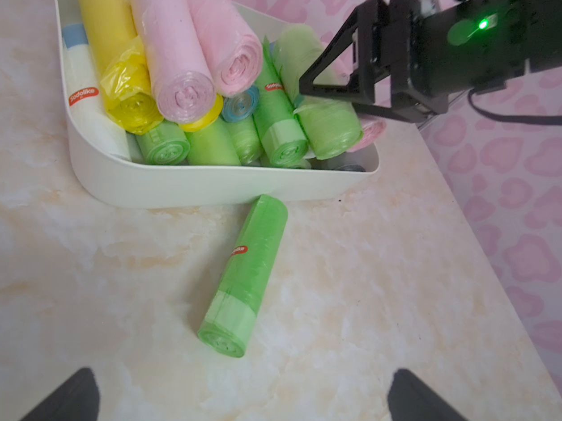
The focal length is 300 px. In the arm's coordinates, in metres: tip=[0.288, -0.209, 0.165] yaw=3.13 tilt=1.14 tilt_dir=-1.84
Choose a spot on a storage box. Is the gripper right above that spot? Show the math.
Storage box: pixel (218, 187)
Spot straight below the gripper: (134, 411)
Offset right in the picture ≈ 0.031 m
Offset up in the picture ≈ 0.162 m
Picture right, in the arm's axes = (cos(yaw), sin(yaw)) = (cos(3.13), sin(3.13)) = (-1.000, 0.012)
Picture up, in the arm's axes = (-sin(yaw), cos(yaw)) = (-0.012, -1.000)
Move = offset right * picture right + offset up * picture up = 0.031 * (-1.000, 0.012) + 0.162 * (-0.012, -1.000) = (-0.033, -0.162) m
New position = tip + move = (0.288, -0.209) + (-0.033, -0.162) = (0.255, -0.371) m
Length of the move = sqrt((-0.033)^2 + (-0.162)^2) = 0.165 m
Lined up (within 0.02 m)? 0.165 >= 0.02, so no
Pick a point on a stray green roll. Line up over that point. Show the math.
Stray green roll: pixel (244, 277)
Spot straight below the gripper: (134, 411)
Offset right in the picture ≈ 0.065 m
Offset up in the picture ≈ 0.091 m
Picture right, in the arm's axes = (cos(yaw), sin(yaw)) = (cos(3.13), sin(3.13)) = (-1.000, 0.012)
Picture up, in the arm's axes = (-sin(yaw), cos(yaw)) = (-0.012, -1.000)
Move = offset right * picture right + offset up * picture up = 0.065 * (-1.000, 0.012) + 0.091 * (-0.012, -1.000) = (-0.066, -0.090) m
New position = tip + move = (0.288, -0.209) + (-0.066, -0.090) = (0.222, -0.299) m
Length of the move = sqrt((-0.066)^2 + (-0.090)^2) = 0.112 m
Lined up before the move (within 0.02 m)? 0.112 >= 0.02, so no
